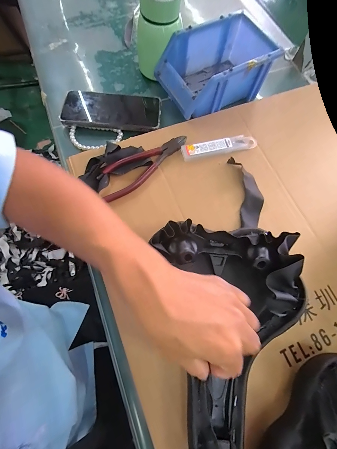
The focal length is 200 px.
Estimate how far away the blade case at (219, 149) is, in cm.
32.3
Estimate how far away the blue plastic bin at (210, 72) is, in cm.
35.3
